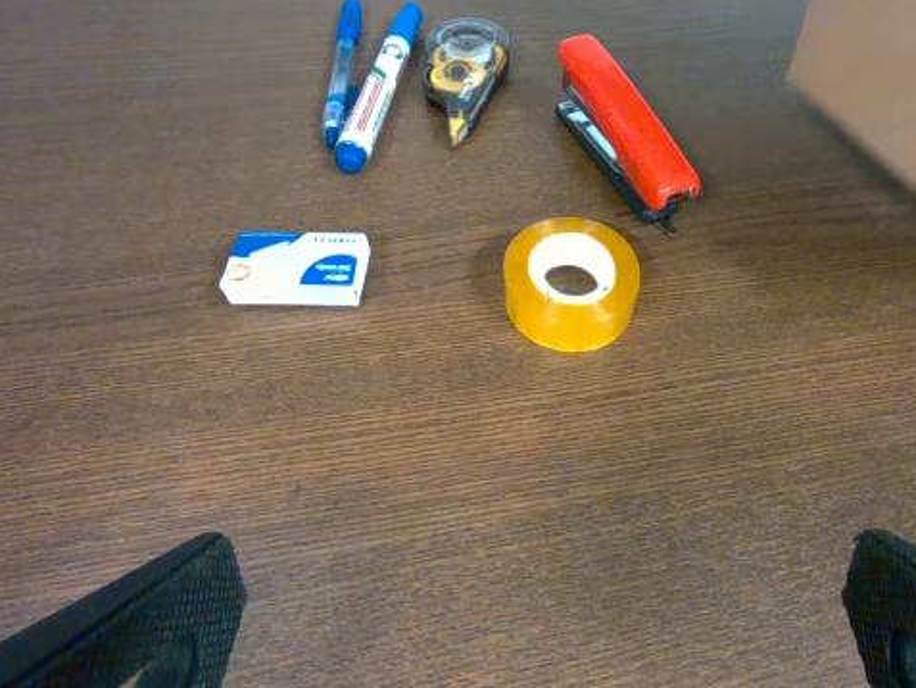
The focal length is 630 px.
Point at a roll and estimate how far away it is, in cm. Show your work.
Location: (565, 321)
Opposite edges: (506, 284), (638, 284)
Size in pixels = 638 - 506 = 132 px
Actual size ~ 5.1 cm
Depth = focal length * actual size / size in pixels = 630 * 5.1 / 132 = 24.3 cm
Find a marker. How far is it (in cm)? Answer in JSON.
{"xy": [361, 131], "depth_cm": 29.3}
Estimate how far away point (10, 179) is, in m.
0.29
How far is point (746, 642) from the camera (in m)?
0.19
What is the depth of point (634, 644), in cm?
18.6
